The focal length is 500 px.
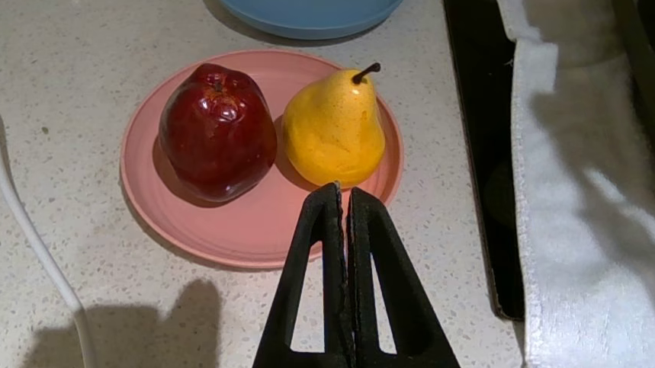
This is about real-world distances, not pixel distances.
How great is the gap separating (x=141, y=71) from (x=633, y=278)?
0.403 m

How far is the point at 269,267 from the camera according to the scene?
1.033ft

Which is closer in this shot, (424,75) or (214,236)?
(214,236)

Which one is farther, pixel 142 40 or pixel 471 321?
pixel 142 40

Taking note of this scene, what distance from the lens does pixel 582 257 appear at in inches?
13.58

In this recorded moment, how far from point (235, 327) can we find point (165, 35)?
0.289 m

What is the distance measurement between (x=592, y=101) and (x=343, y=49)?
21.6cm

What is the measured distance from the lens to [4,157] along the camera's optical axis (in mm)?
355

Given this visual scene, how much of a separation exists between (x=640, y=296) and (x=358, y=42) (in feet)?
1.001

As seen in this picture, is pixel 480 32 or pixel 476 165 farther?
pixel 480 32

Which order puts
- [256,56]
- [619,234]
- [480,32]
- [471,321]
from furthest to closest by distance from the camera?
1. [480,32]
2. [256,56]
3. [619,234]
4. [471,321]

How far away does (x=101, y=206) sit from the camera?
0.338 meters

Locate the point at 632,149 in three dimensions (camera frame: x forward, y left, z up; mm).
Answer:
(405, -236, 25)

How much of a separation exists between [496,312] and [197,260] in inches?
7.79

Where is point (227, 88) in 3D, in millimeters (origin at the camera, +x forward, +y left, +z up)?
(291, 59, 55)

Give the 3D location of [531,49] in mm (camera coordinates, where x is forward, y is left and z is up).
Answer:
(463, -178, 117)

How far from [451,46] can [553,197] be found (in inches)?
7.17

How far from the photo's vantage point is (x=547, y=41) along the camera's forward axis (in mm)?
477

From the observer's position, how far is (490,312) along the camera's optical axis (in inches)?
12.72

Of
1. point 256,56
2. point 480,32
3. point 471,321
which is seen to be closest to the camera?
point 471,321

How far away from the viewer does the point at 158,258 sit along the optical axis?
0.319 metres

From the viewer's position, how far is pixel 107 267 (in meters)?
0.311

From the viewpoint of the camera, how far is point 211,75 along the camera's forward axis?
0.293m
